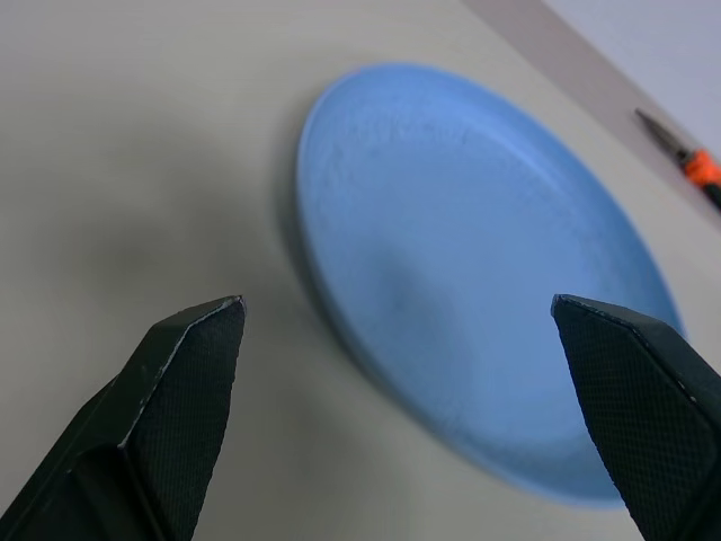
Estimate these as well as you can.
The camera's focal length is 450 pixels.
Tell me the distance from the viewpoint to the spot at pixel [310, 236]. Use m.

approx. 0.145 m

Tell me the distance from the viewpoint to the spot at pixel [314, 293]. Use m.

approx. 0.139 m

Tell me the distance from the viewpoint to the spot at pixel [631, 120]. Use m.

approx. 0.432 m

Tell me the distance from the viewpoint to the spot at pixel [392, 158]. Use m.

approx. 0.191 m

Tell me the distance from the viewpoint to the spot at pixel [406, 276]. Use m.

approx. 0.163 m

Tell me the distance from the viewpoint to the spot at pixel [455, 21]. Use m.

approx. 0.323 m

